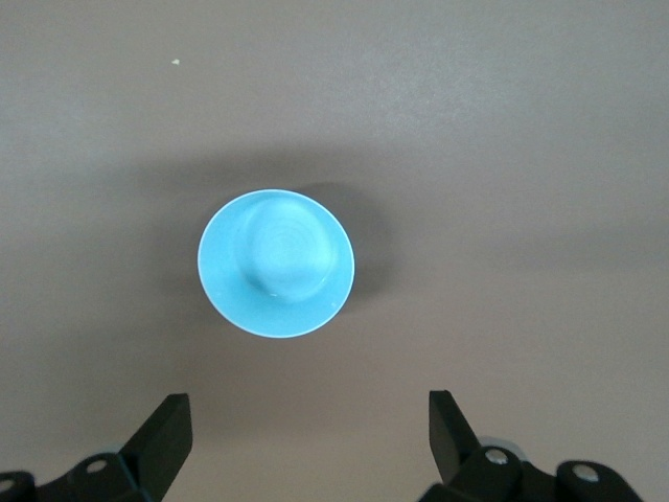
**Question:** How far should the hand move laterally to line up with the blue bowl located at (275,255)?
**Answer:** To be in line with the blue bowl located at (275,255), the fingertips should slide 0.04m left.

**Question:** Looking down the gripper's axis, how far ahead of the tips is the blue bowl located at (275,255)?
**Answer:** Along the gripper's pointing direction, the blue bowl located at (275,255) lies ahead of the fingertips by 0.19m.

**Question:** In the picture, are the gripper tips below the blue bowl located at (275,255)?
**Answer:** Yes.

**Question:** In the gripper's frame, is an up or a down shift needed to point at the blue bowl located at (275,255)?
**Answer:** To aim directly at the blue bowl located at (275,255), the end effector must shift, in its own frame, up.

